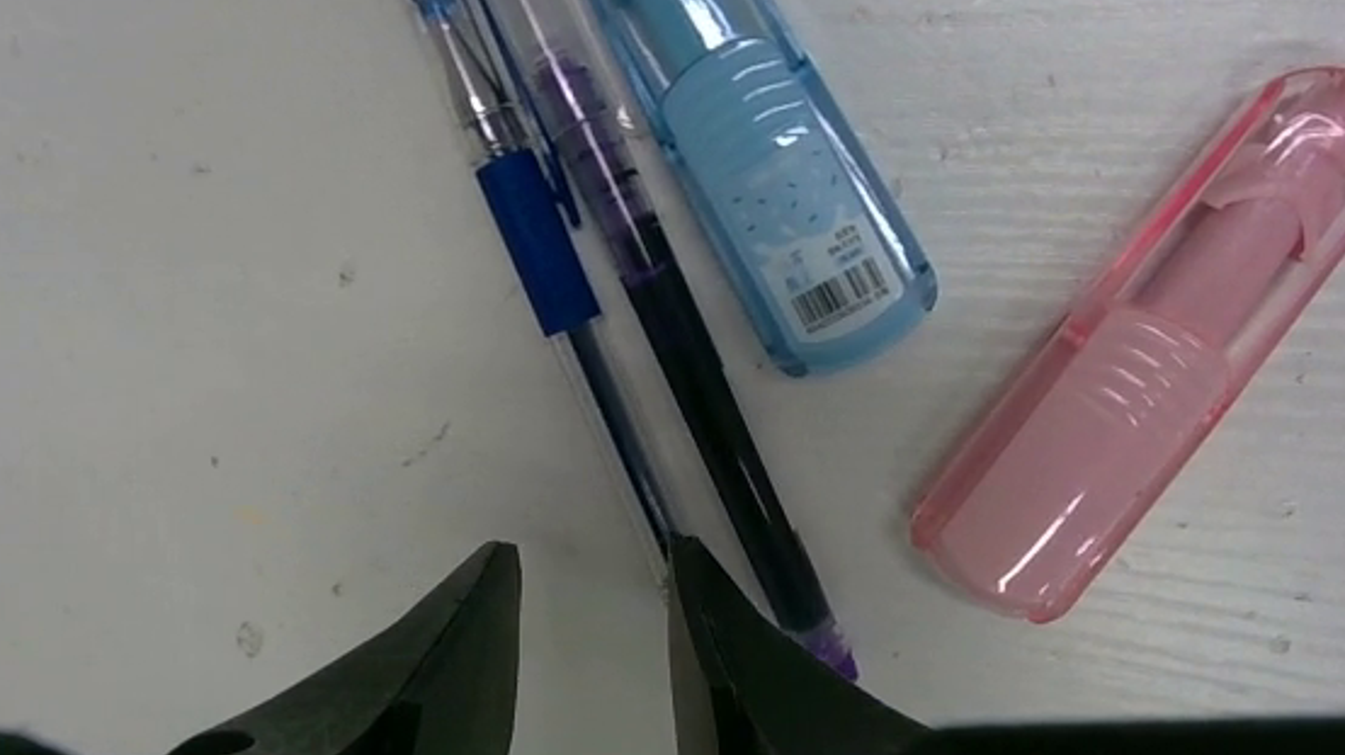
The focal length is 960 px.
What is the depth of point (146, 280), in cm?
18.5
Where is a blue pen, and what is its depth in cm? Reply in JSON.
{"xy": [462, 37], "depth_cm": 15.5}
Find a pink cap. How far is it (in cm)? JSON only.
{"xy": [1159, 348], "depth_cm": 13.0}
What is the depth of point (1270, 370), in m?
0.14
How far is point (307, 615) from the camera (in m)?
0.20
